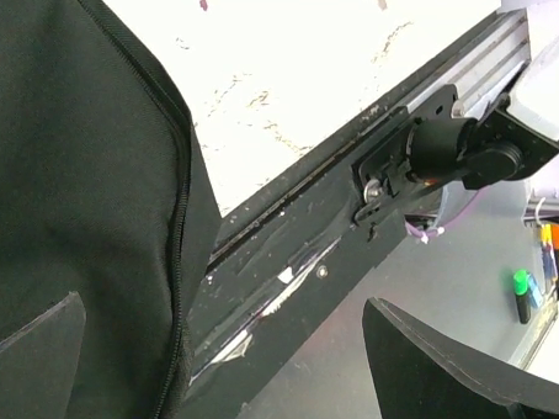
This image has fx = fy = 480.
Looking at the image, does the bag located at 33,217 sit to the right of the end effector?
no

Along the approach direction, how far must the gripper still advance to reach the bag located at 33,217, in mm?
74 millimetres

